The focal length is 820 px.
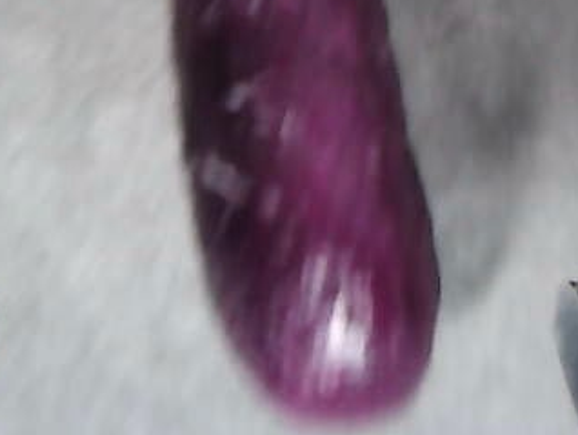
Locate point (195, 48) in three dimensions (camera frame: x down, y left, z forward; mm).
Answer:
(-28, 15, 131)

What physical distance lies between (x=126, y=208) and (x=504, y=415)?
9.0 centimetres

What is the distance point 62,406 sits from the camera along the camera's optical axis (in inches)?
7.75

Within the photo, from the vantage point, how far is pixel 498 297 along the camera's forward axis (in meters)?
0.17

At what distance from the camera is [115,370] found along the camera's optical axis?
7.51 inches

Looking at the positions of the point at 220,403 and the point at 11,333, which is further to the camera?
the point at 11,333

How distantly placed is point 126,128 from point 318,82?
2.34 inches

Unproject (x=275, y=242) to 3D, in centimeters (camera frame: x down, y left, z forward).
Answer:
(0.4, 0.2, 13.0)

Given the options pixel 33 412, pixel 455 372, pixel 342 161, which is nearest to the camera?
pixel 342 161

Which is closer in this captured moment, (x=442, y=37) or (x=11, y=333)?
(x=442, y=37)

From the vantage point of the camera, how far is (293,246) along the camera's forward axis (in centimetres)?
13.0

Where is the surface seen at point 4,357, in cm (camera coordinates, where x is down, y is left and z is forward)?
(3.3, 6.7, 19.6)

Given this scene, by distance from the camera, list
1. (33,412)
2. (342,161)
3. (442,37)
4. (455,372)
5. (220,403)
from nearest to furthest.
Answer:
1. (220,403)
2. (342,161)
3. (442,37)
4. (455,372)
5. (33,412)

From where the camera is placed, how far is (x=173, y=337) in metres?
0.18

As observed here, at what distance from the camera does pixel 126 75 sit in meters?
0.17

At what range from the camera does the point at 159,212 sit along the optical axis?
176 mm

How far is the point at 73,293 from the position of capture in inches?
7.35

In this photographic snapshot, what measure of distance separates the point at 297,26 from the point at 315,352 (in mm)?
49

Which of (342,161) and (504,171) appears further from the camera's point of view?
(504,171)

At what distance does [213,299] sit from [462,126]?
0.06 meters

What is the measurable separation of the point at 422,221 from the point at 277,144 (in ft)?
0.10

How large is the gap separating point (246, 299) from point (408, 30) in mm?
60

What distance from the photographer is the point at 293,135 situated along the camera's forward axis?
0.13m
